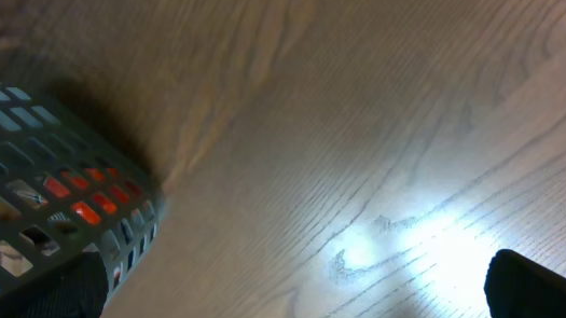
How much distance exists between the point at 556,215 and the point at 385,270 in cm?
17.8

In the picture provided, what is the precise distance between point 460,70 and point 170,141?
297mm

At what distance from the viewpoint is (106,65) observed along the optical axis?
367 millimetres

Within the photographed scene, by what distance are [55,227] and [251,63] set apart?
21.1 centimetres

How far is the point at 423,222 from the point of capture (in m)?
0.36

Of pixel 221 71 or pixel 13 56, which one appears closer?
pixel 221 71

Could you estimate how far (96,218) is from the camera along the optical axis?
0.28 meters

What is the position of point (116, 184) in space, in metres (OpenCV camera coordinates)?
(-0.155, 0.024, 0.335)

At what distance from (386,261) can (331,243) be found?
0.06 m

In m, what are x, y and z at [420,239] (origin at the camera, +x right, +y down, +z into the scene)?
(0.145, 0.085, 0.362)

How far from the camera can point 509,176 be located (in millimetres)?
328

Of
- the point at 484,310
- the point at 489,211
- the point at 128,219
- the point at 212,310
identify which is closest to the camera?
the point at 128,219

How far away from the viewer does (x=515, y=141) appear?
1.044ft

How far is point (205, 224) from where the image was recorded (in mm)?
400

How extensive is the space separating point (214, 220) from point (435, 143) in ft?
0.81

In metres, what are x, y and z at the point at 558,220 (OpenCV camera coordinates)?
(0.273, 0.061, 0.331)

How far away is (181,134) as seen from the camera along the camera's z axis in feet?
1.23

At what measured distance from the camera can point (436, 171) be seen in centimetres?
33.9

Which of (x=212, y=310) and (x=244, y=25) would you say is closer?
(x=244, y=25)

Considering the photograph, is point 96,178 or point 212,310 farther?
point 212,310

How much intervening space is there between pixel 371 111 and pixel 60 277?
298 mm

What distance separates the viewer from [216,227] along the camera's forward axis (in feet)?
1.31

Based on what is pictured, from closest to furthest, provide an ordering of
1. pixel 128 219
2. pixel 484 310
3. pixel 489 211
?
1. pixel 128 219
2. pixel 489 211
3. pixel 484 310
